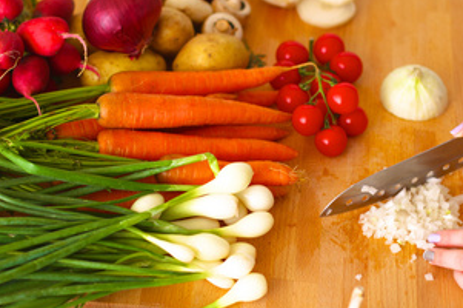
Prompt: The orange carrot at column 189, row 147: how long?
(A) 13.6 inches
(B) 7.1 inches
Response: B

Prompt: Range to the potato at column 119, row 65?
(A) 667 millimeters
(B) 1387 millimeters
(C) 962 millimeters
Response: C

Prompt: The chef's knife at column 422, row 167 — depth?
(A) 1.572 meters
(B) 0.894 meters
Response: B

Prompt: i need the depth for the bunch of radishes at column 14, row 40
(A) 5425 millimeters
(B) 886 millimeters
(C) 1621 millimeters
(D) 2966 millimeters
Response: B

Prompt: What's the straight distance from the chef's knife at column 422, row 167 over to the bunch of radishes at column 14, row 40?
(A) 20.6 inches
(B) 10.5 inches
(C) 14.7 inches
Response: C

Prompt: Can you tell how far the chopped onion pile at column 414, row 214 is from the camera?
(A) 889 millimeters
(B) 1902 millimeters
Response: A

